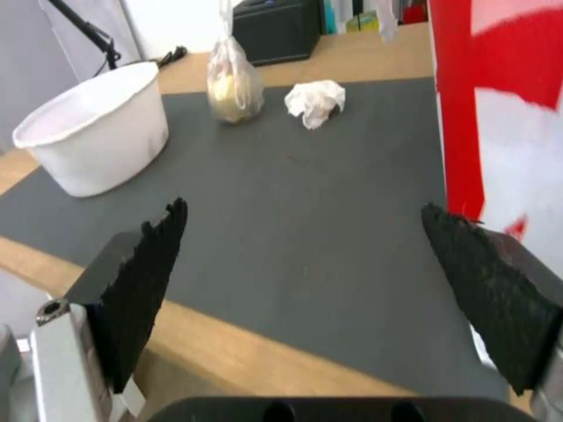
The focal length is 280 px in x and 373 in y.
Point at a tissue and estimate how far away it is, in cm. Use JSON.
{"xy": [316, 102], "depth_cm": 42.3}
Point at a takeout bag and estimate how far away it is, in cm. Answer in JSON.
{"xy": [504, 116], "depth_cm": 13.7}
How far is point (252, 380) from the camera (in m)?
0.220
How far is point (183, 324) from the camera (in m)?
0.265
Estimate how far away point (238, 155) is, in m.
0.429
